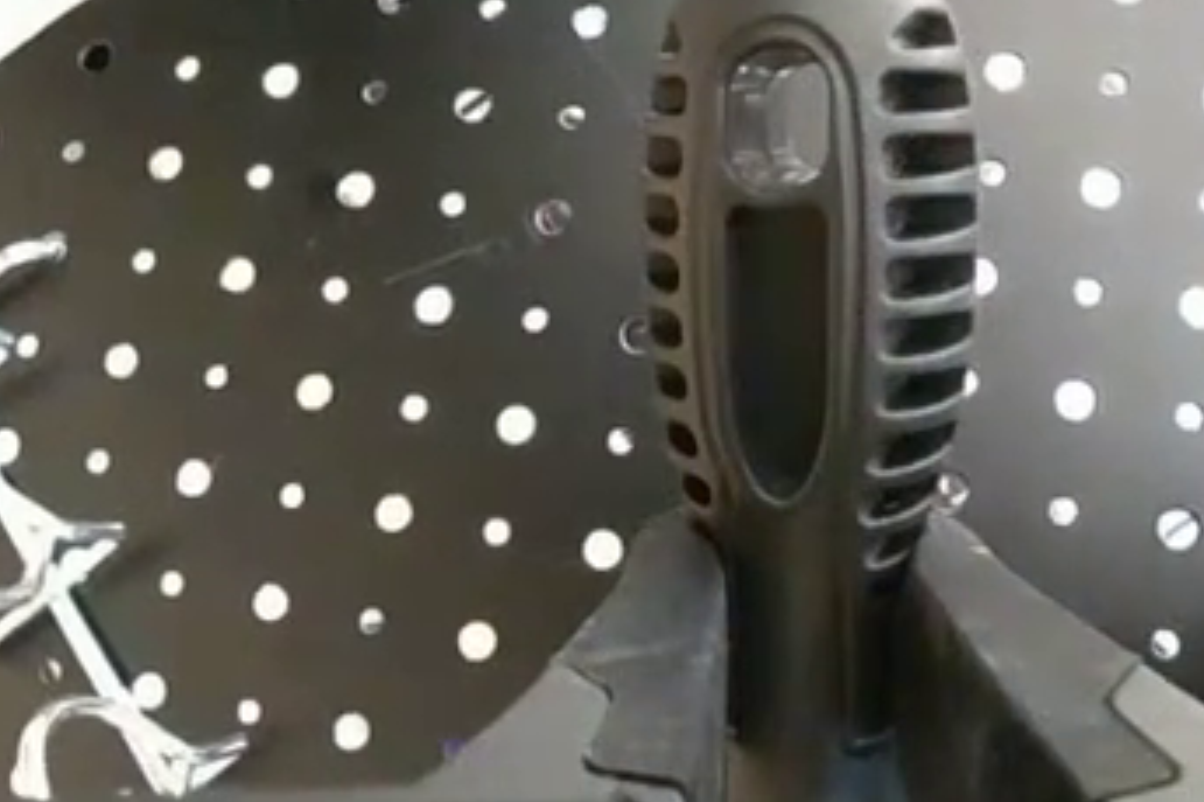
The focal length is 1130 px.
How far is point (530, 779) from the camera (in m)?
0.059
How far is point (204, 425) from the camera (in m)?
0.196
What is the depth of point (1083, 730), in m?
0.065
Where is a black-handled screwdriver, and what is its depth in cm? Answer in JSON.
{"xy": [810, 173], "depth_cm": 8.5}
